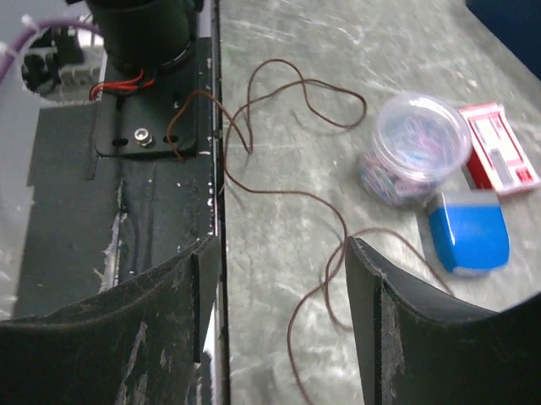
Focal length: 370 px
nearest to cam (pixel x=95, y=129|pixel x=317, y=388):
Pixel x=317, y=388
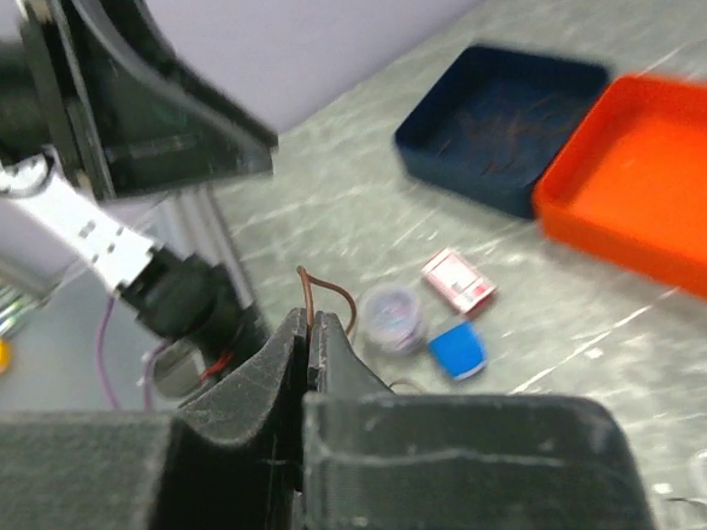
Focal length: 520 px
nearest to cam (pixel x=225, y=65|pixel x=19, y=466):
Pixel x=19, y=466
